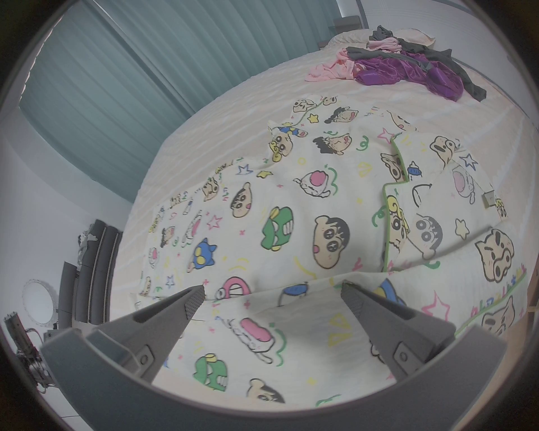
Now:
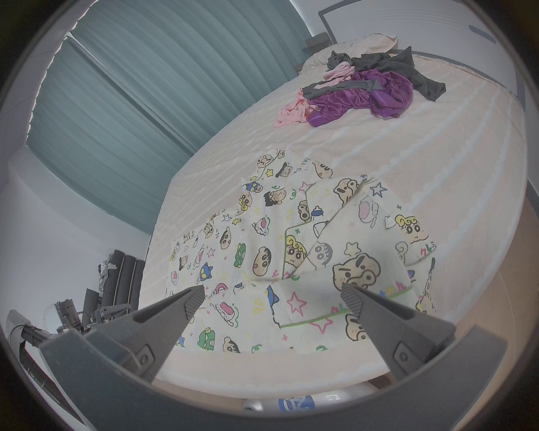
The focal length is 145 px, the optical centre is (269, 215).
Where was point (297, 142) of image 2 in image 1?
[348, 93]
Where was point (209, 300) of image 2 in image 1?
[214, 309]
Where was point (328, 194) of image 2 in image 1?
[424, 150]
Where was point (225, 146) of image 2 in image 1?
[235, 100]
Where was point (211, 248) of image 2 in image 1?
[215, 215]
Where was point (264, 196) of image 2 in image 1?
[314, 141]
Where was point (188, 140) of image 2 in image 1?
[188, 100]
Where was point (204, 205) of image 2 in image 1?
[204, 159]
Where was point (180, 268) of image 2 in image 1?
[162, 243]
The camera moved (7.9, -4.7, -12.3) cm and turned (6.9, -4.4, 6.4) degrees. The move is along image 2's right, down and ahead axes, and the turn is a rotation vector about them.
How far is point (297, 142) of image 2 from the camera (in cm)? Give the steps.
In image 1: (348, 93)
Lens distortion: too large to triangulate
Depth by eye ≈ 37.0 cm
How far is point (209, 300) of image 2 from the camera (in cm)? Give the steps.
In image 1: (214, 309)
Lens distortion: too large to triangulate
Depth by eye ≈ 24.4 cm
